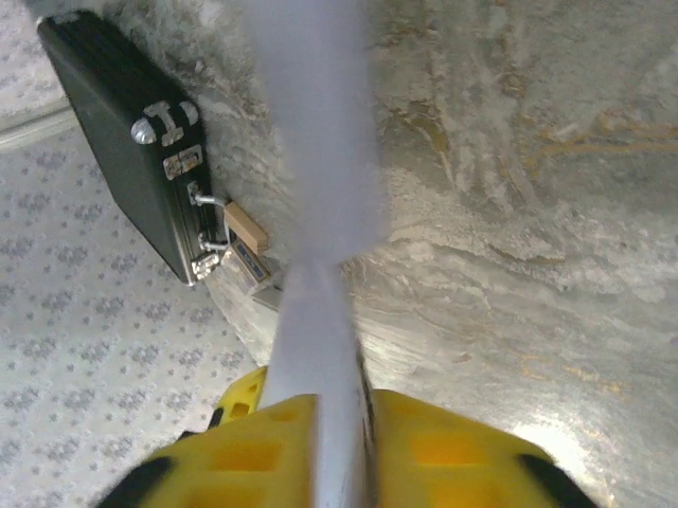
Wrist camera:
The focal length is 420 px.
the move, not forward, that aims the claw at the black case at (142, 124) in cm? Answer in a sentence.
Adjust 17.6 centimetres to the left and 2.1 centimetres up.
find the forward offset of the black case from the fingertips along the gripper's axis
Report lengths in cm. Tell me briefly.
Something like 31.1 centimetres.
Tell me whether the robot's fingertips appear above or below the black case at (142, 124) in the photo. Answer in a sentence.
The robot's fingertips appear below the black case at (142, 124) in the photo.
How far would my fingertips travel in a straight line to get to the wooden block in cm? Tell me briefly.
38.2 centimetres.
